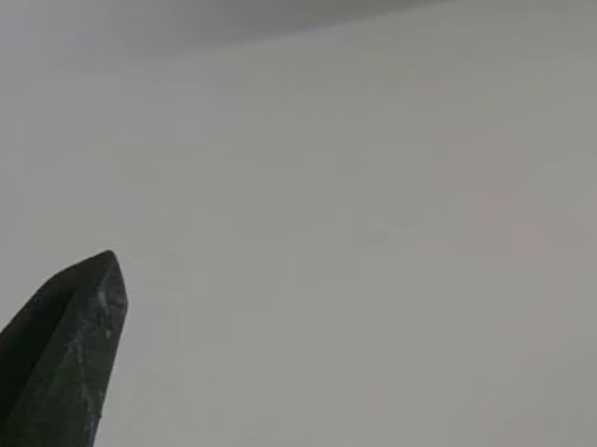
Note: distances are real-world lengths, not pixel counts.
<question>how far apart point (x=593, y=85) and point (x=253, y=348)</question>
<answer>19 centimetres</answer>
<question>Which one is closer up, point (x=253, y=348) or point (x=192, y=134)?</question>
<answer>point (x=253, y=348)</answer>
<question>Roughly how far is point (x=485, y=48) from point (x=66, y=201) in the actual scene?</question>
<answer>20 centimetres</answer>
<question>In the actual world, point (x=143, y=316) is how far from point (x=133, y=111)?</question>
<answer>11 centimetres</answer>
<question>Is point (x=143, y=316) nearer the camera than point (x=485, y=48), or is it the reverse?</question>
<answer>point (x=143, y=316)</answer>
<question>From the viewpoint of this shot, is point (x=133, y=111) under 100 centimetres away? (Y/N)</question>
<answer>Y</answer>
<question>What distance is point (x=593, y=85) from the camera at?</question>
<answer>39 centimetres</answer>
